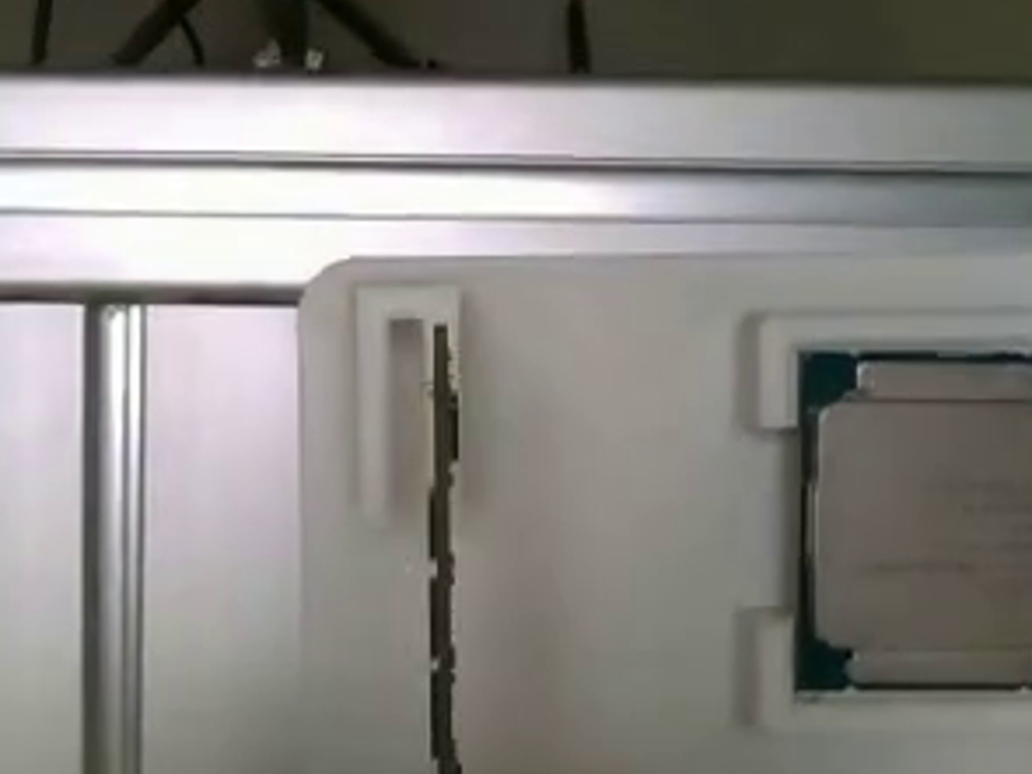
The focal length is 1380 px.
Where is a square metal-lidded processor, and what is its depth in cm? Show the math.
Location: (953, 488)
Edge pixels: (946, 362), (946, 684)
Size in pixels = 684 − 362 = 322 px
Real size ≈ 4.9 cm
Distance from the camera = focal length × real size ÷ size in pixels = 1380 × 4.9 ÷ 322 = 21.0 cm
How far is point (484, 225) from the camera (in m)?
0.227
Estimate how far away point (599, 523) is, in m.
0.220
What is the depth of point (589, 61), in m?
1.064
